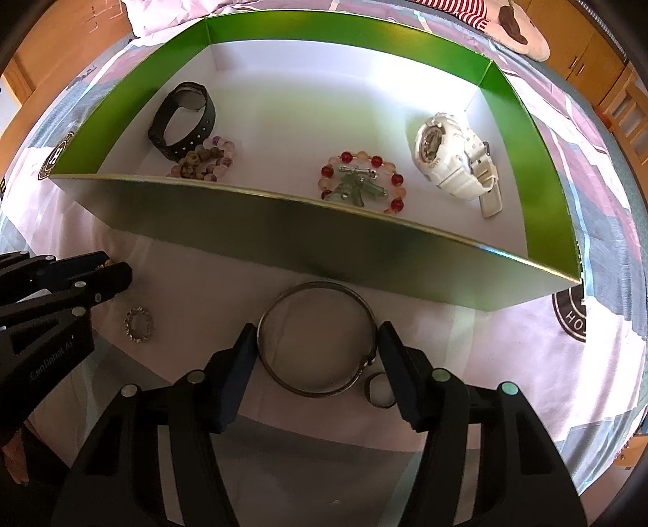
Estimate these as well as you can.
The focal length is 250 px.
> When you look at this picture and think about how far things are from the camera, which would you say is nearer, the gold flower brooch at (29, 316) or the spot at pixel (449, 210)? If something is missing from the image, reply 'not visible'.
not visible
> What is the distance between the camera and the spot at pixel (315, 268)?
approx. 12 cm
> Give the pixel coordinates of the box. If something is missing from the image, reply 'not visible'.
(304, 239)
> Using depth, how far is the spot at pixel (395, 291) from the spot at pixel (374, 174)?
approx. 7 cm
